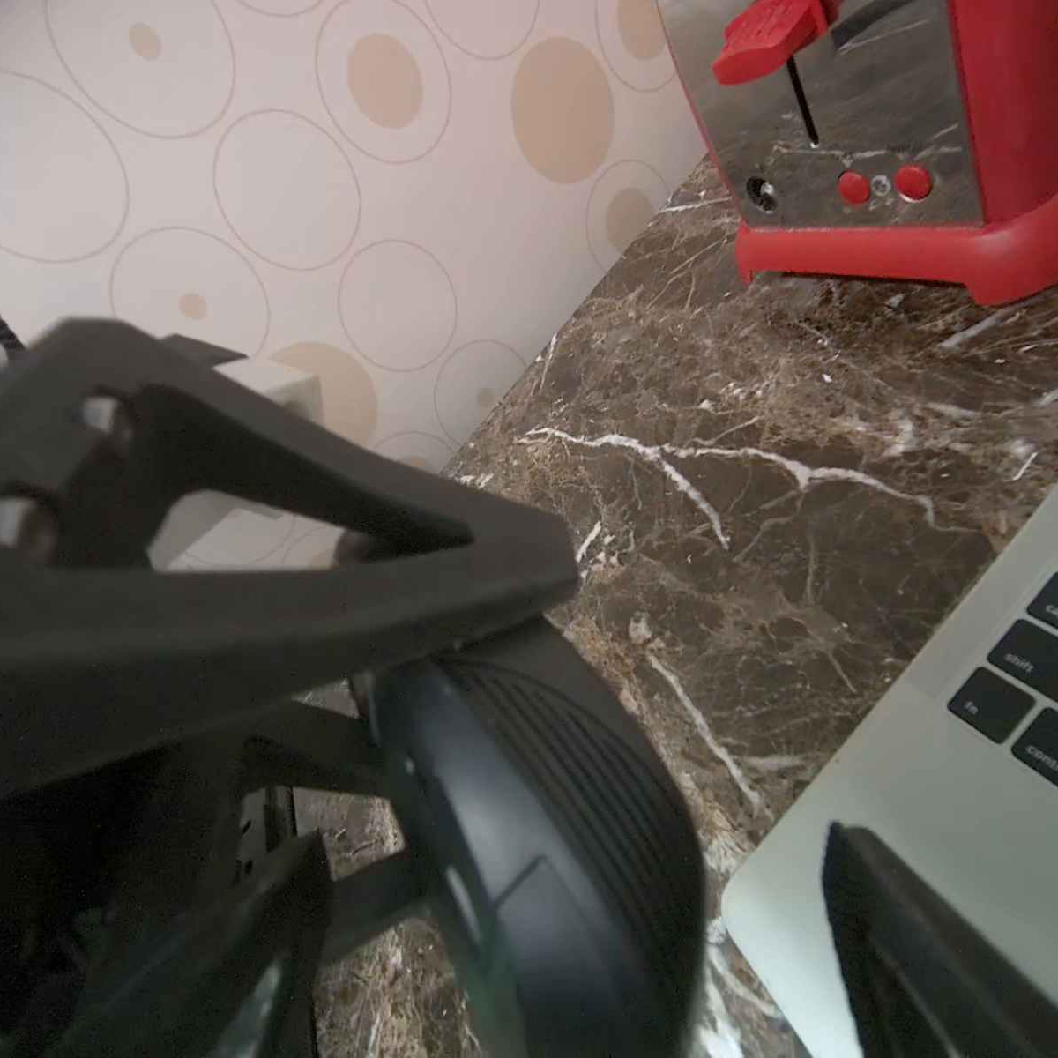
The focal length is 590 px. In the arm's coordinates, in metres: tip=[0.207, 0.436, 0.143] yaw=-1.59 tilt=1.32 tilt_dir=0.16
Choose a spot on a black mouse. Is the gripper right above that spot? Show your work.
Black mouse: pixel (560, 760)
Where the gripper would land: (581, 863)
Offset right in the picture ≈ 0.016 m, ignoring height (the point only appears left of the landing spot because of the viewpoint)
Offset up in the picture ≈ 0.001 m
Picture right, in the arm's axes = (cos(yaw), sin(yaw)) = (cos(-1.59), sin(-1.59)) = (-0.019, -1.000)
Picture up, in the arm's axes = (-sin(yaw), cos(yaw)) = (1.000, -0.019)
Move = offset right × picture right + offset up × picture up = 0.016 × (-0.019, -1.000) + 0.001 × (1.000, -0.019) = (0.001, -0.016) m
New position = tip + move = (0.207, 0.436) + (0.001, -0.016) = (0.208, 0.420) m
Distance to move = √(0.001² + (-0.016)²) = 0.016 m
Lined up (within 0.02 m)? 0.016 < 0.02, so yes
